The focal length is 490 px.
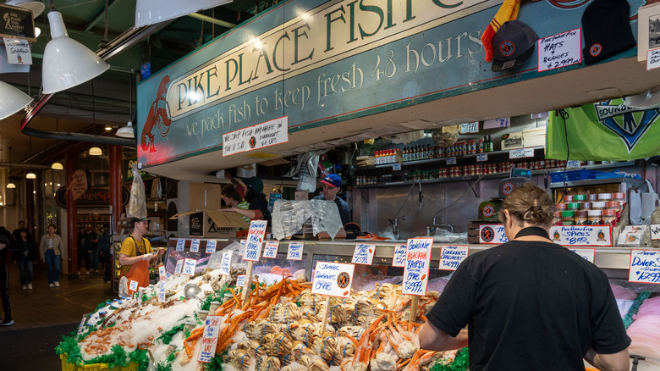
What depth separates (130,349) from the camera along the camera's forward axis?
3459mm

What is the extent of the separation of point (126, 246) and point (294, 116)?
3172 mm

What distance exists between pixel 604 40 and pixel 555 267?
1090 mm

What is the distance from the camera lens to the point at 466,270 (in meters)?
1.73

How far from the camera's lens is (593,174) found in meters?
5.58

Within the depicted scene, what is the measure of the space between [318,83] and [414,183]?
19.7ft

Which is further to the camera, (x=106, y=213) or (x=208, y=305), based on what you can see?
(x=106, y=213)

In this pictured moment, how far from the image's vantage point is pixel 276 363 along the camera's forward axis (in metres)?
2.64

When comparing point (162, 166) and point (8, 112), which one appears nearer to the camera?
point (8, 112)

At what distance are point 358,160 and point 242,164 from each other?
4951 mm

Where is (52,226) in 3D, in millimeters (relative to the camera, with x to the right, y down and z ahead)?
(-8867, 1309, 15500)

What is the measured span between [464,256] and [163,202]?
627 inches

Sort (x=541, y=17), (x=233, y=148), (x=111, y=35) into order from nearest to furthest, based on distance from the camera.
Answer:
(x=541, y=17) < (x=233, y=148) < (x=111, y=35)

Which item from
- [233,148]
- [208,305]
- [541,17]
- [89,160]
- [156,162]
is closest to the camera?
[541,17]

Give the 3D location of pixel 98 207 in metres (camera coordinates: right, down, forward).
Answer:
(-10.64, 1.03, 22.34)

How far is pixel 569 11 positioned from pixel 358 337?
73.7 inches

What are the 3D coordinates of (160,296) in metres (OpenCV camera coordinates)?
(-1.41, 0.92, 4.04)

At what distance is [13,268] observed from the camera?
23.0 metres

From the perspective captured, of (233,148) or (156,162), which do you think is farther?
(156,162)

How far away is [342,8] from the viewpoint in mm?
3434

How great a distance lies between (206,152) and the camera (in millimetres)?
4781

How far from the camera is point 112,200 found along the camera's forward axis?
1405 centimetres

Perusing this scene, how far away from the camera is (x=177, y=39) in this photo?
771 cm
